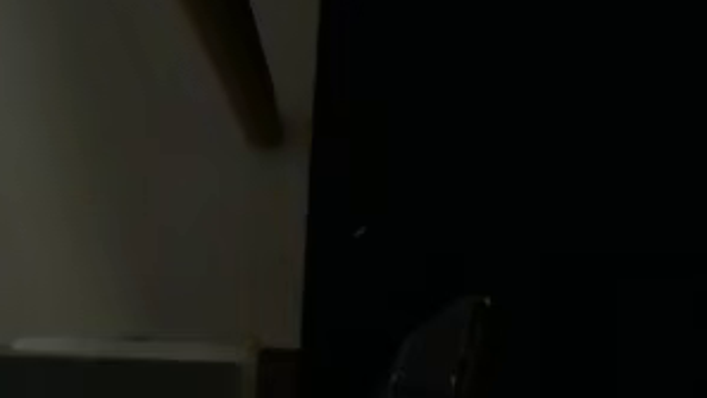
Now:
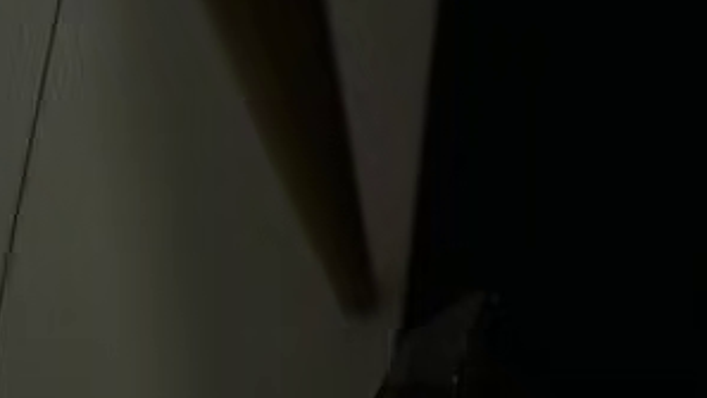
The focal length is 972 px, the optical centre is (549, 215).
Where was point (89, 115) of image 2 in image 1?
out of view
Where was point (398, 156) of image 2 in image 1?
out of view
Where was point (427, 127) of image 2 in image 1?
out of view
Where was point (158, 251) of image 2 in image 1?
[60, 94]
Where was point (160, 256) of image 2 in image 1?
[63, 98]
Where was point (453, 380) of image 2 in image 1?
on the gripper
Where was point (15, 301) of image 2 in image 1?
out of view
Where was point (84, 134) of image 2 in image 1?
out of view
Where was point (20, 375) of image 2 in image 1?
out of view
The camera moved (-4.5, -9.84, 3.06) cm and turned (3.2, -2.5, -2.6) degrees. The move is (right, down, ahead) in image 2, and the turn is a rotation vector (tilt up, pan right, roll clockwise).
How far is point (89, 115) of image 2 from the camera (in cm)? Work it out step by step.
In image 1: out of view, so can't triangulate
Depth by eye ≈ 79.5 cm
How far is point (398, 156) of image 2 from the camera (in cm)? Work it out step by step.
In image 1: out of view, so can't triangulate
Depth by eye ≈ 76.2 cm
